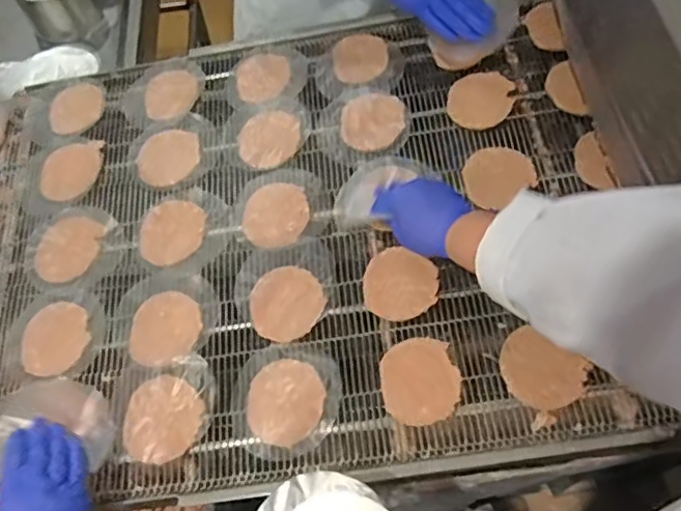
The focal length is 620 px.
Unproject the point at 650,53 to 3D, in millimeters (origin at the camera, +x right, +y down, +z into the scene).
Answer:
(290, -189, 571)

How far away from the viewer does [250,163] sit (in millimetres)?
806

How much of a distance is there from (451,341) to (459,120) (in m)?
0.29

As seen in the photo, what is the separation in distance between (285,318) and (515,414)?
26.3cm

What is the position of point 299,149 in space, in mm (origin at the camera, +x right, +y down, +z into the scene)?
(-54, -138, 809)

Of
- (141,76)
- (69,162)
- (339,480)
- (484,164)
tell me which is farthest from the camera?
(141,76)

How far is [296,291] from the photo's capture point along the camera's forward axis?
0.70m

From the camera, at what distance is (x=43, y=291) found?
751 millimetres

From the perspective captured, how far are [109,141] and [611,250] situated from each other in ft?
2.23

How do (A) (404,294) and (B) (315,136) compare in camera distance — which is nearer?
(A) (404,294)

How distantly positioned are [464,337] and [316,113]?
36.8 centimetres

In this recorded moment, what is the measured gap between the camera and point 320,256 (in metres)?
0.72

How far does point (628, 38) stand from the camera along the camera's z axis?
0.60 meters

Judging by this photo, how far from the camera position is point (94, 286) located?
0.74m

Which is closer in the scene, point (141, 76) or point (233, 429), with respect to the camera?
point (233, 429)

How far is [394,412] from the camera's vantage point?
0.62 meters

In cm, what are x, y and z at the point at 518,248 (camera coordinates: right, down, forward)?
(15.0, -0.6, 51.6)

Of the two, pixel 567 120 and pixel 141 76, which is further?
pixel 141 76

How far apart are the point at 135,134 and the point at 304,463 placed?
507mm

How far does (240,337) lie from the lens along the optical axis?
0.69 metres

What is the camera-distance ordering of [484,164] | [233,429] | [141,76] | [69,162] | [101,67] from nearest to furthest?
[233,429]
[484,164]
[69,162]
[141,76]
[101,67]

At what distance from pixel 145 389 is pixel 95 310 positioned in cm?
12.3

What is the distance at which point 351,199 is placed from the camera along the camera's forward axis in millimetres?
755
